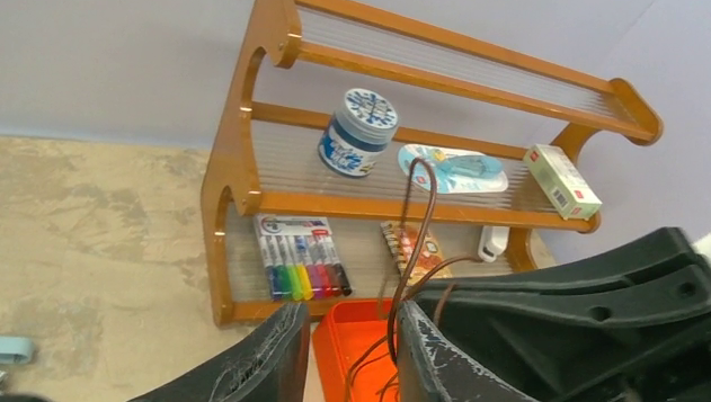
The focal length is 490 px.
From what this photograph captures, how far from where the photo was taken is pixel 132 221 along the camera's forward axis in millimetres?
559

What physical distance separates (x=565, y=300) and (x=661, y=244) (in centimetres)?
5.1

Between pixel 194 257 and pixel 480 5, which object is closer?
pixel 194 257

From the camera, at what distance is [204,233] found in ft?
1.89

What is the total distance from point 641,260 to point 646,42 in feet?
2.35

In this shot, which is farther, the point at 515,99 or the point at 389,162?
the point at 389,162

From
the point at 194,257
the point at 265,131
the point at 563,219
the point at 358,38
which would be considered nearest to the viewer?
the point at 358,38

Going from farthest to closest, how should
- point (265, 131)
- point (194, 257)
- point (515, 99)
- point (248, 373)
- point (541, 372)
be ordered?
1. point (194, 257)
2. point (265, 131)
3. point (515, 99)
4. point (541, 372)
5. point (248, 373)

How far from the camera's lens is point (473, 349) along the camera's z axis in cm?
22.0

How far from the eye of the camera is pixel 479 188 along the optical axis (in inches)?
23.65

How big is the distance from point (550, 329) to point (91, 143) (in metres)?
0.58

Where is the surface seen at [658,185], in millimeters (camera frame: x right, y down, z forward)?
(476, -25, 738)

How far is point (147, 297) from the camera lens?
1.660ft

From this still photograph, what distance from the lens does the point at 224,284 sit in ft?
1.67

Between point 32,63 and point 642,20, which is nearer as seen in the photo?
point 32,63

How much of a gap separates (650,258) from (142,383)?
1.432ft

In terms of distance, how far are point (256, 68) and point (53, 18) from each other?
217mm

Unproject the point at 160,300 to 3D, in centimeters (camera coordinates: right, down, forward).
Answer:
(-20.4, 10.4, 51.1)

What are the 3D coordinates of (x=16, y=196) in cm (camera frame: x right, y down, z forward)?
(-35.6, -0.4, 52.2)

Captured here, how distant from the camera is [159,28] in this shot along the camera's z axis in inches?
21.16

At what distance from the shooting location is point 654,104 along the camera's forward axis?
750 mm

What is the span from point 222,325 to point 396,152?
277 mm

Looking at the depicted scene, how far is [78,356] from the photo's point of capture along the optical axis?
44.4cm
